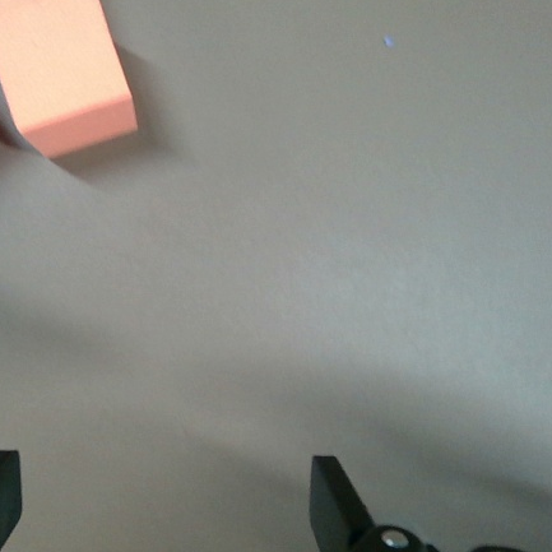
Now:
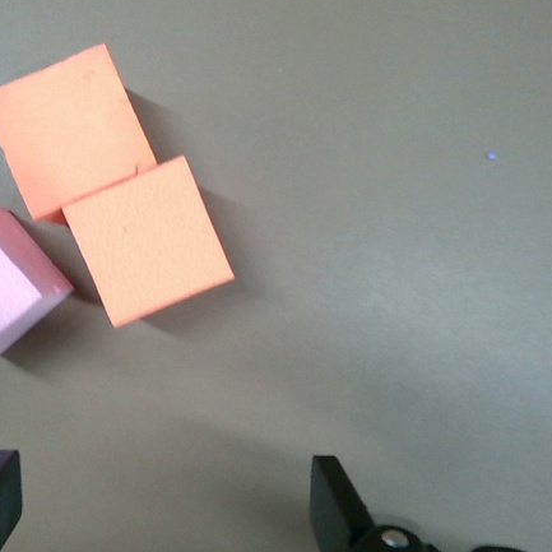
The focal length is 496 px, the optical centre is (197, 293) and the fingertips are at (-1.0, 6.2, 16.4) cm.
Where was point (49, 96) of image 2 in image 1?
out of view
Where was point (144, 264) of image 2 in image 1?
[51, 78]
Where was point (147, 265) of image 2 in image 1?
[54, 79]
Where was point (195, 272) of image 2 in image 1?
[96, 88]
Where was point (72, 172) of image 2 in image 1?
out of view
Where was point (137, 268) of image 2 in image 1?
[44, 81]
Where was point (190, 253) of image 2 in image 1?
[93, 71]
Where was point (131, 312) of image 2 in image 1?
[36, 120]
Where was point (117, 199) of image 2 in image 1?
[30, 15]
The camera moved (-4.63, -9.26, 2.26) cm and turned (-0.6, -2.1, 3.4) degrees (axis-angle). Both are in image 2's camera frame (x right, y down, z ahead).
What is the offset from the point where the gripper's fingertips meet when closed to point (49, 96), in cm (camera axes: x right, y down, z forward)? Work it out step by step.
In image 1: out of view, so can't triangulate
Depth by eye ~ 21.8 cm
Right of the camera = (x - centre x) * depth / focal length = (49 - 197) * 21.8 / 496 = -6.5 cm
Down from the camera = (y - centre y) * depth / focal length = (96 - 293) * 21.8 / 496 = -8.7 cm
From the fingertips = (right, down, depth) - fingertips = (-6.5, -8.7, 21.8) - (-1.0, 6.2, 16.4) = (-5.5, -14.9, 5.4) cm
Between the fingers? no
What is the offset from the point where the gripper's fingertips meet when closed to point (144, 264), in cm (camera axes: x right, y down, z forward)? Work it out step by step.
In image 1: (51, 78)
Lens distortion: small
Without the rotation = (51, 78) rotated by (0.6, 2.1, -3.4) degrees = (57, 83)
Parallax in y = 83 - 264 = -181 px
Pixels from centre = 83 - 293 = -210 px
Depth = (focal length * move down - pixels from centre * move ahead) / parallax = (496 * (-9.26) - (-210) * 2.26) / (-181) = (-4592.96 - (-474.6)) / (-181) = -4118.36 / (-181) = 22.8 cm
Right of the camera = (x - centre x) * depth / focal length = (144 - 197) * 22.8 / 496 = -2.4 cm
Down from the camera = (y - centre y) * depth / focal length = (264 - 293) * 22.8 / 496 = -1.3 cm
From the fingertips = (right, down, depth) - fingertips = (-2.4, -1.3, 22.8) - (-1.0, 6.2, 16.4) = (-1.4, -7.5, 6.4) cm
Between the fingers? no
